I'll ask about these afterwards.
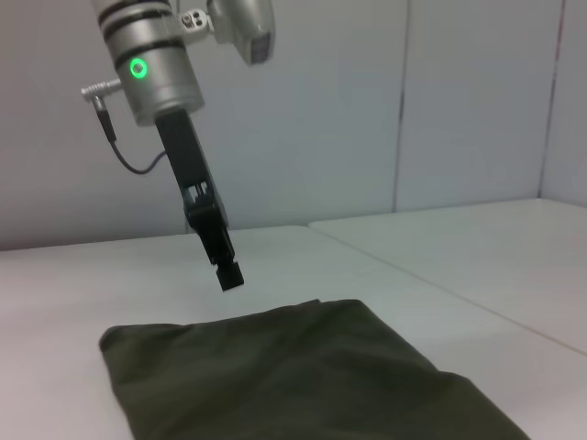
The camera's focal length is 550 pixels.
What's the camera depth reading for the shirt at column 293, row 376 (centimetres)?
43.8 centimeters.
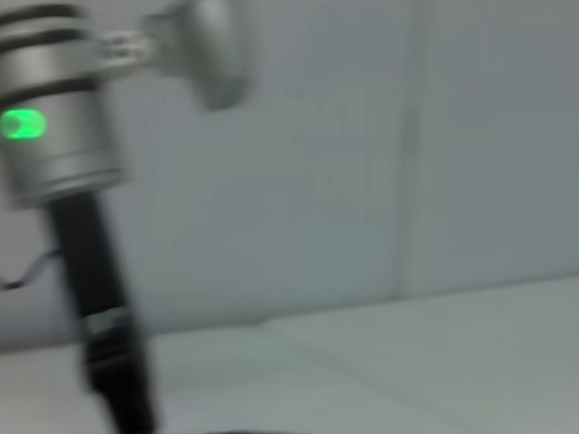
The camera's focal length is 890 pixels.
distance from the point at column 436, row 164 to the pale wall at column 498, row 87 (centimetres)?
11.9 centimeters.
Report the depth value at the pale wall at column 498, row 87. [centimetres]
104.1 centimeters.
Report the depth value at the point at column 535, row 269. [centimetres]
112.8 centimeters.
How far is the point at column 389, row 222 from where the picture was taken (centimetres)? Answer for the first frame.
96.5 centimeters.
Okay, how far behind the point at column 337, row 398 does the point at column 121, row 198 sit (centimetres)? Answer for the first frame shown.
38.6 centimeters.
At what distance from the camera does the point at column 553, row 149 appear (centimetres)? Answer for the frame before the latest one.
116.7 centimeters.
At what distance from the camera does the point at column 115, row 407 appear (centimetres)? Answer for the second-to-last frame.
39.2 centimeters.
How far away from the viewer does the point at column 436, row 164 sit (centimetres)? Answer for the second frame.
101.6 centimeters.
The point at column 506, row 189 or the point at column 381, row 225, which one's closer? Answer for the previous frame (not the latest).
The point at column 381, row 225.
